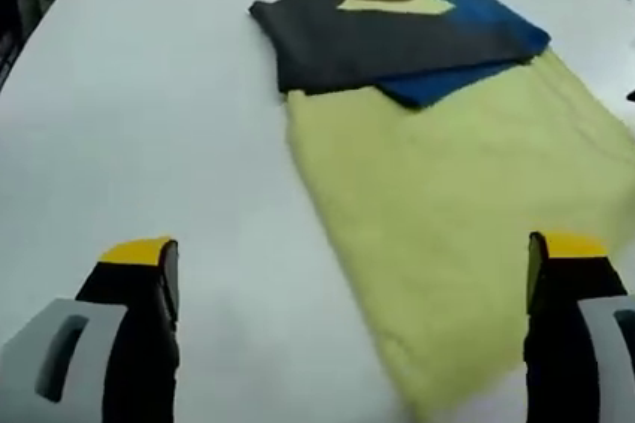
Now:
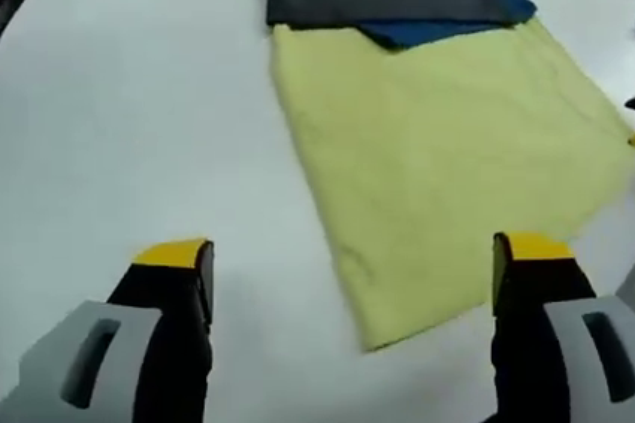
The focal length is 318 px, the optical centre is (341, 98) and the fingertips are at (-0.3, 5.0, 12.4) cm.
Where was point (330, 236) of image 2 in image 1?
[371, 322]
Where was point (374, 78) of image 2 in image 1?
[396, 143]
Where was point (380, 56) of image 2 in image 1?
[400, 116]
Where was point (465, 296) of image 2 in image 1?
[497, 359]
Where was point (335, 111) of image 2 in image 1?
[362, 188]
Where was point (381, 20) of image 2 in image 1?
[399, 75]
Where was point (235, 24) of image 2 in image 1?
[244, 89]
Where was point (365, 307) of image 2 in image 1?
[408, 385]
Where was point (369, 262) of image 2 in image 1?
[408, 341]
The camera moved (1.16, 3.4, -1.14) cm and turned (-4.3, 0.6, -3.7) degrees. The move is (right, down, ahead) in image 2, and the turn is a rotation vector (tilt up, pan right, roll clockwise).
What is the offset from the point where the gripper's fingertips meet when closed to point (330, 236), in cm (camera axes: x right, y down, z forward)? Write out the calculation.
In image 1: (371, 322)
Lens distortion: too large to triangulate
Depth ≈ 15.8 cm
Right of the camera ≈ -0.6 cm
Down from the camera ≈ 7.4 cm
From the fingertips = (right, down, depth) − fingertips = (-0.6, 7.4, 15.8) − (-0.3, 5.0, 12.4) = (-0.3, 2.4, 3.4) cm
Between the fingers? no
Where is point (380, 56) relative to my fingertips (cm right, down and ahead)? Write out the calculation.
In image 1: (400, 116)
Lens distortion: small
Without the rotation = (400, 116) rotated by (4.3, -0.6, 3.7) degrees = (396, 96)
Parallax in y = 96 − 56 = 40 px
Pixels from centre = 96 − 98 = -2 px
Depth = (focal length × move down − pixels from centre × move ahead) / parallax = (318 × 3.4 − (-2) × (-1.14)) / 40 = (1081.2 − 2.28) / 40 = 1078.92 / 40 = 27.0 cm
Right of the camera = (x − centre x) × depth / focal length = (380 − 341) × 27.0 / 318 = 3.3 cm
Down from the camera = (y − centre y) × depth / focal length = (56 − 98) × 27.0 / 318 = -3.6 cm
From the fingertips = (right, down, depth) − fingertips = (3.3, -3.6, 27.0) − (-0.3, 5.0, 12.4) = (3.6, -8.6, 14.6) cm
Between the fingers? no
